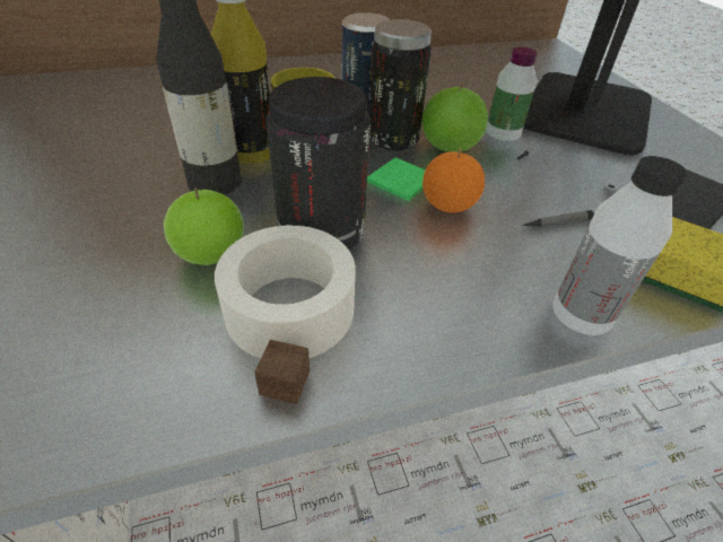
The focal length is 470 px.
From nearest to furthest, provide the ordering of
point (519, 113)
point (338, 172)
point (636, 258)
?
point (636, 258) < point (338, 172) < point (519, 113)

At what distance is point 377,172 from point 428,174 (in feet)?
0.287

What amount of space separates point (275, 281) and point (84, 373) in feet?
0.542

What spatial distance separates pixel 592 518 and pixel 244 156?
1.154m

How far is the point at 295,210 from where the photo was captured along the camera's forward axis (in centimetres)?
42.0

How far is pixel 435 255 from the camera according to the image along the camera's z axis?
46.8 centimetres

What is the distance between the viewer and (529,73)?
1.930ft

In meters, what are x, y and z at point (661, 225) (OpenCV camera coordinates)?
(0.208, -0.032, 0.328)

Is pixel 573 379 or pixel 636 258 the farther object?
pixel 573 379

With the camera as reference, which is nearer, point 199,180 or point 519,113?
point 199,180

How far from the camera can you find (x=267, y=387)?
0.339m

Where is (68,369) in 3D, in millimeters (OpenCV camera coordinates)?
(-222, 75, 358)

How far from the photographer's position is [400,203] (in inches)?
20.81

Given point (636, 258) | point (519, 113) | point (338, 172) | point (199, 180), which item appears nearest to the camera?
point (636, 258)

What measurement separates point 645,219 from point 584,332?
116 millimetres

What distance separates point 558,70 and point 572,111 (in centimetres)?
18.7

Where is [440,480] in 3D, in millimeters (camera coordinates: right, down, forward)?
(196, 524, 1183)

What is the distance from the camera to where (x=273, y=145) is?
15.38 inches

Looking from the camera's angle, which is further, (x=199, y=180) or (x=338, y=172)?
(x=199, y=180)

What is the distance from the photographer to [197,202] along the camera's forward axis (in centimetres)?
40.9

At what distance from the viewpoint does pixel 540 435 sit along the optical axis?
128.1 centimetres

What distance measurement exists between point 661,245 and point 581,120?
403 millimetres

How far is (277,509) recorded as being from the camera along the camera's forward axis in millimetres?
1118
